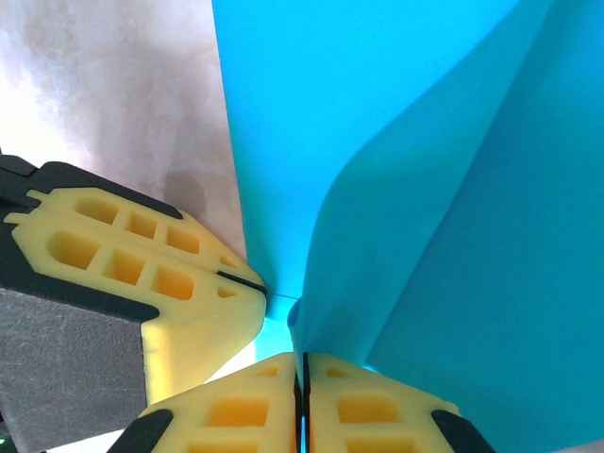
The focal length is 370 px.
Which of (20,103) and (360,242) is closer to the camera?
(360,242)

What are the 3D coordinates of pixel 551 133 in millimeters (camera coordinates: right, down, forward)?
(47, -18, 69)

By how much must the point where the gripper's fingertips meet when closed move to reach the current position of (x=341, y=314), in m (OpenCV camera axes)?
(0.010, -0.012, 0.008)

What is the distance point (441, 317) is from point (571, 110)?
0.164 ft

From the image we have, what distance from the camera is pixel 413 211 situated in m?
0.087

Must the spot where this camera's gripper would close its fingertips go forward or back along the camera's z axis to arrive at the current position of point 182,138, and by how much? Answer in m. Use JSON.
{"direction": "forward", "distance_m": 0.028}

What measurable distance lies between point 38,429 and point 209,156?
84 mm

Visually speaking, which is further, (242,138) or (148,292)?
(242,138)

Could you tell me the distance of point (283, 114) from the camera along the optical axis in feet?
0.319

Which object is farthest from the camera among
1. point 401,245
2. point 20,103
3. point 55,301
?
point 20,103

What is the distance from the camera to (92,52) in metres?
0.142

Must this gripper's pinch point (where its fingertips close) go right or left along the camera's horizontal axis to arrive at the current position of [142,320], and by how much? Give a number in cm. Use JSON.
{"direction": "left", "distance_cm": 3.4}

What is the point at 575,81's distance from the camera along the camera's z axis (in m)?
0.064

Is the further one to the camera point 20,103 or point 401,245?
point 20,103

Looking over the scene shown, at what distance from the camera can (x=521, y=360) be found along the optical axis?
8.1 centimetres

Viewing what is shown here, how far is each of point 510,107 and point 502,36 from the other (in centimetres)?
1.3

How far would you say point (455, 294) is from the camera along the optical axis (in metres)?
0.085

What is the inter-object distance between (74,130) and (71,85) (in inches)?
0.76

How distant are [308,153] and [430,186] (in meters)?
0.032

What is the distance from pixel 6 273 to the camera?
70 millimetres

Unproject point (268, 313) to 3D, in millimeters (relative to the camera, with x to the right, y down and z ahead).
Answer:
(-10, 26, 115)

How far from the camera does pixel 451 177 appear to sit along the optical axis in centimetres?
8.0

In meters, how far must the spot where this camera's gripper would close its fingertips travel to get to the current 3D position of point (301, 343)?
0.010

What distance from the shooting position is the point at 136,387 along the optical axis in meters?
0.086

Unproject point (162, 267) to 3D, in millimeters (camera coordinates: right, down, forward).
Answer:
(-35, 9, 94)

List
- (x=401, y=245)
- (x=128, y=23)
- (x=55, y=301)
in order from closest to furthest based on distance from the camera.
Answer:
(x=55, y=301)
(x=401, y=245)
(x=128, y=23)
